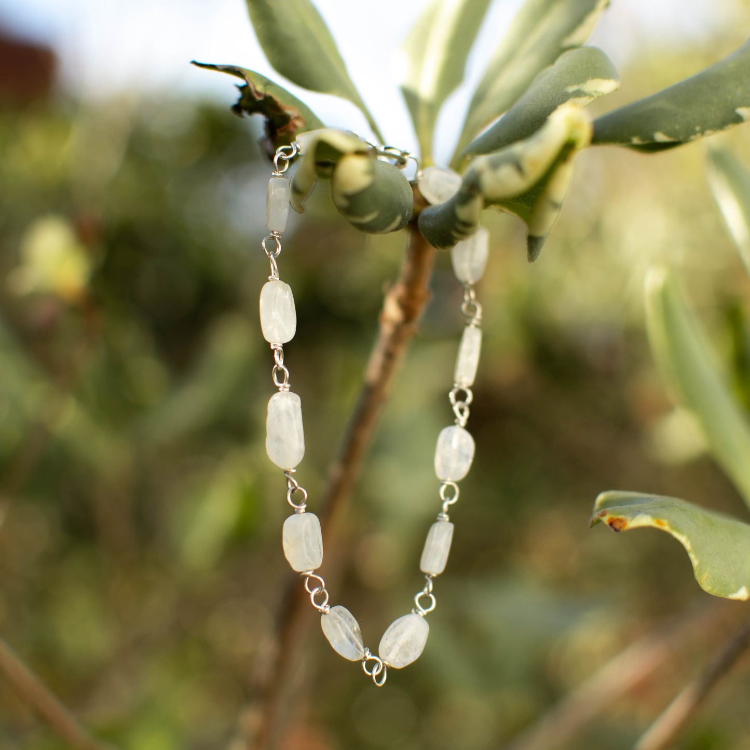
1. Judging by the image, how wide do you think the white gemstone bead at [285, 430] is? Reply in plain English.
The real width of the white gemstone bead at [285, 430] is roughly 0.6 cm.
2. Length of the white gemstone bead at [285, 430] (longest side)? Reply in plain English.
The length of the white gemstone bead at [285, 430] is about 1.2 cm.
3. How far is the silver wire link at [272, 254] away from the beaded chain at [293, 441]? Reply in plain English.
The beaded chain at [293, 441] lies at a distance from the silver wire link at [272, 254] of about 2.8 cm.
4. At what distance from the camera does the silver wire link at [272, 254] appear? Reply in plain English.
The distance between the camera and the silver wire link at [272, 254] comes out to 14.8 cm.
